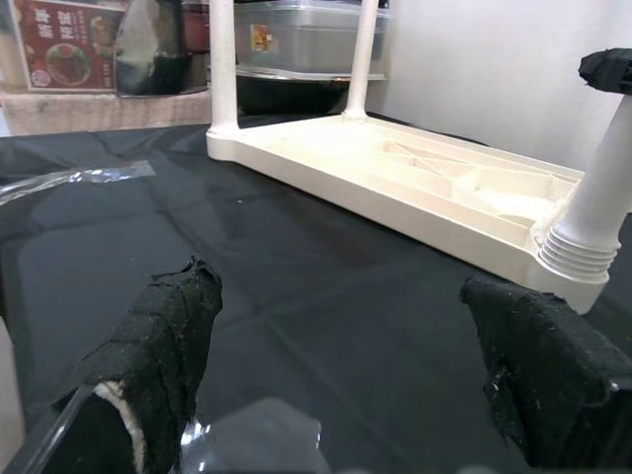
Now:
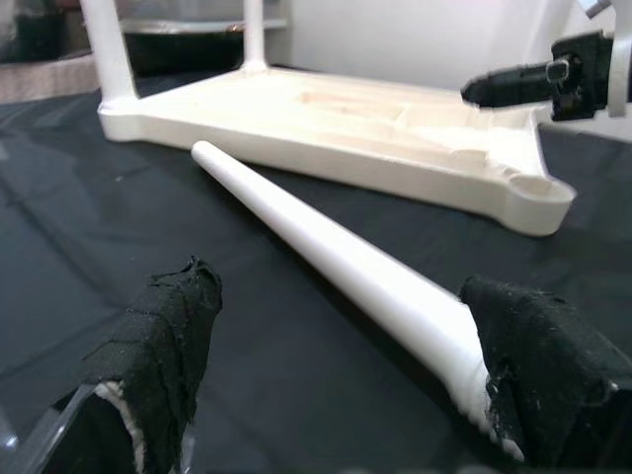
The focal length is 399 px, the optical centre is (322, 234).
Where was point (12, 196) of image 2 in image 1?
[160, 205]
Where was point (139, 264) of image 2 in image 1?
[267, 276]
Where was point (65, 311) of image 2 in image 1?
hidden
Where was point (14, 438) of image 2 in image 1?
hidden
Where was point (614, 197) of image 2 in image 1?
out of view
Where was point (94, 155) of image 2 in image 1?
[219, 179]
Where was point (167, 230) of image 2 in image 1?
[287, 251]
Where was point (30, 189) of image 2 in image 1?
[172, 201]
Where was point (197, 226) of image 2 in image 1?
[311, 251]
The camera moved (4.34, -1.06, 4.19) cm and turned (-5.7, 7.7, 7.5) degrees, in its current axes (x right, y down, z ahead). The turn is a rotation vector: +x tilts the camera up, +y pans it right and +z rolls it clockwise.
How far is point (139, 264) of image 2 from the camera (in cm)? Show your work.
In image 1: (267, 276)
Lens distortion: small
With the camera's turn undone = (267, 276) rotated by (5.7, -7.7, -7.5) degrees = (215, 247)
Disparity in x = 215 − 139 = 76 px
Pixels from centre = 215 − 322 = -107 px
Depth = (focal length × move right − pixels from centre × move ahead) ÷ disparity = (399 × 4.34 − (-107) × 4.19) ÷ 76 = (1731.66 − (-448.33)) ÷ 76 = 2179.99 ÷ 76 = 28.7 cm
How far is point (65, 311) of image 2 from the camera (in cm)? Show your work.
In image 1: hidden, so can't triangulate
Depth by eye ≈ 23.9 cm
